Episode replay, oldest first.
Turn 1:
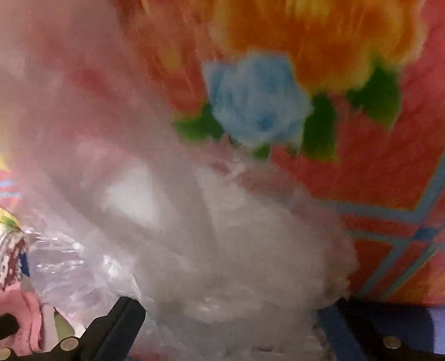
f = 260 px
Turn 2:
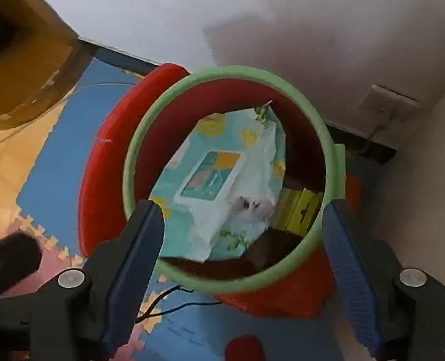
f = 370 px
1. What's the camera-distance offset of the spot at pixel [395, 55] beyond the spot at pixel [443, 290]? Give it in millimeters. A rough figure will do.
323 mm.
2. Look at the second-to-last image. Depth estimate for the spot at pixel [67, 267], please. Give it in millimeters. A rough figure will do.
114 mm.
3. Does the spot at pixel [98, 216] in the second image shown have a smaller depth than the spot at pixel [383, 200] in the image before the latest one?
Nope.
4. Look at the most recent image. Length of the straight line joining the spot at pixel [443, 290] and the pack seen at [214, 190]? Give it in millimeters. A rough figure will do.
303 mm.
